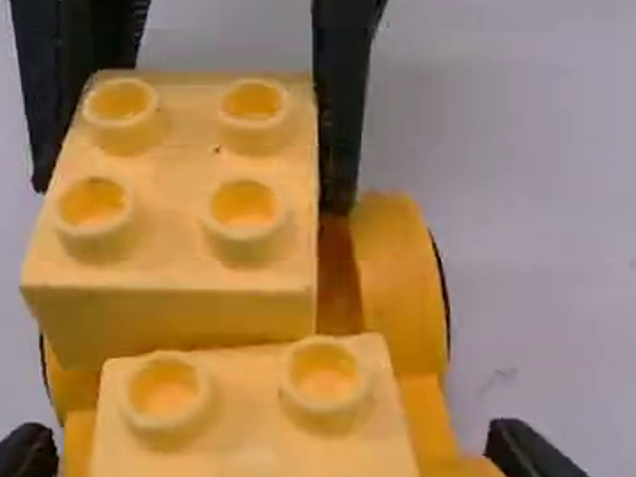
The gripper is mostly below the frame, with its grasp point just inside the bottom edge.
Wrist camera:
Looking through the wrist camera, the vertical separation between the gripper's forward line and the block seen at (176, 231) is 3.7 centimetres up.
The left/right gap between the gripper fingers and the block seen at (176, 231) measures 1.2 centimetres left.
